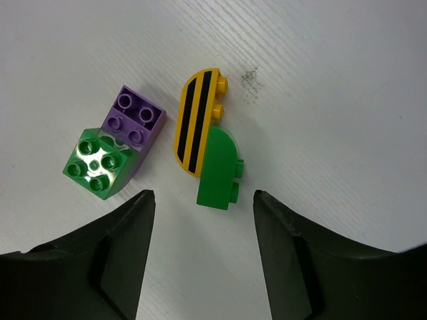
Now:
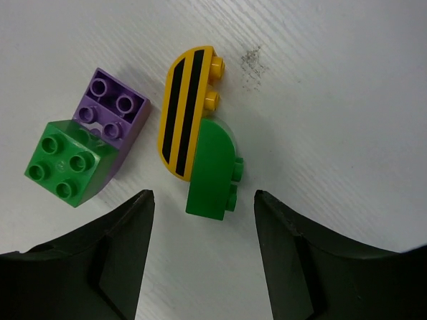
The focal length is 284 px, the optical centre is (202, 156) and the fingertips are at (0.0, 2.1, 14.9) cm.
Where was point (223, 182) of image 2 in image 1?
[227, 178]
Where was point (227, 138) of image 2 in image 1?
[231, 142]
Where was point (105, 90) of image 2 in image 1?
[130, 103]
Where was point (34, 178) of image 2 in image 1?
[71, 175]
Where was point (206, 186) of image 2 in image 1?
[213, 181]
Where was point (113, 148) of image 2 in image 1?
[135, 151]
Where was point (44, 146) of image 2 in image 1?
[81, 149]
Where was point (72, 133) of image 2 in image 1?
[103, 138]
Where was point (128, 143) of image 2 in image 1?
[147, 148]
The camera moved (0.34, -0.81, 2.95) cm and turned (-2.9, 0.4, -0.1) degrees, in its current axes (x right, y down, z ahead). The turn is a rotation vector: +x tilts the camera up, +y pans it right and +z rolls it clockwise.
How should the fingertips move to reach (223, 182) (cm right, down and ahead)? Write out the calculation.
Same point in image 1: (227, 178)
Lens distortion: small
With the camera's turn undone = (227, 178) rotated by (2.9, -0.4, 0.1) degrees = (225, 164)
Parallax in y = 164 - 182 = -18 px
Pixels from centre = 164 - 156 = 8 px
Depth = (focal length × move down - pixels from centre × move ahead) / parallax = (284 × (-0.81) - 8 × 2.95) / (-18) = (-230.04 - 23.6) / (-18) = -253.64 / (-18) = 14.1 cm
Right of the camera = (x - centre x) × depth / focal length = (223 - 202) × 14.1 / 284 = 1.0 cm
Down from the camera = (y - centre y) × depth / focal length = (182 - 156) × 14.1 / 284 = 1.3 cm
Offset = (right, down, depth) - fingertips = (1.0, 1.3, 14.1) - (0.0, 2.1, 14.9) = (1.0, -0.8, -0.8) cm
Between the fingers? maybe
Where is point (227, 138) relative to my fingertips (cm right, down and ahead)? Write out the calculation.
Same point in image 1: (231, 142)
Lens distortion: small, but there's too little parallax to triangulate reliably
Depth by eye ≈ 13.0 cm
Right of the camera = (x - centre x) × depth / focal length = (227 - 202) × 13.0 / 284 = 1.1 cm
Down from the camera = (y - centre y) × depth / focal length = (138 - 156) × 13.0 / 284 = -0.8 cm
Offset = (right, down, depth) - fingertips = (1.1, -0.8, 13.0) - (0.0, 2.1, 14.9) = (1.1, -2.9, -1.9) cm
Between the fingers? no
